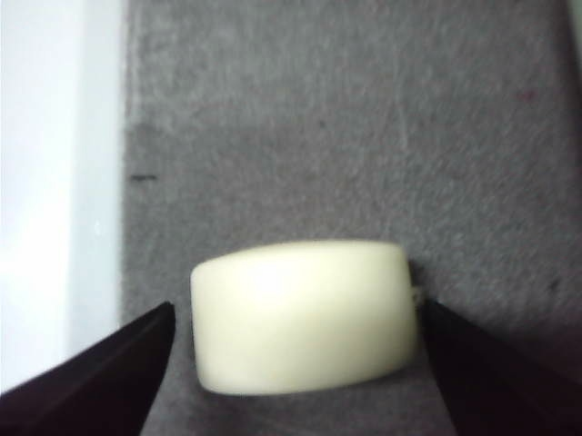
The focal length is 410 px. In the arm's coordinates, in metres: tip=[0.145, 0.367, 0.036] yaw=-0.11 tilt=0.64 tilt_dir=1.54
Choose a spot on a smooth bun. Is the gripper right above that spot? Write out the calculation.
Smooth bun: pixel (305, 314)
Where the gripper would land: (301, 315)
Error right in the image ≈ 0.002 m
Error up in the image ≈ -0.001 m
Image right, in the arm's axes = (cos(yaw), sin(yaw)) = (cos(-0.11), sin(-0.11)) = (0.994, -0.110)
Image up, in the arm's axes = (-sin(yaw), cos(yaw)) = (0.110, 0.994)
Move = error right × image right + error up × image up = 0.002 × (0.994, -0.110) + (-0.001) × (0.110, 0.994) = (0.002, -0.001) m
New position = tip + move = (0.145, 0.367) + (0.002, -0.001) = (0.147, 0.366) m
Length of the move = √(0.002² + (-0.001)²) = 0.002 m
Lined up (within 0.02 m)? 0.002 < 0.02, so yes
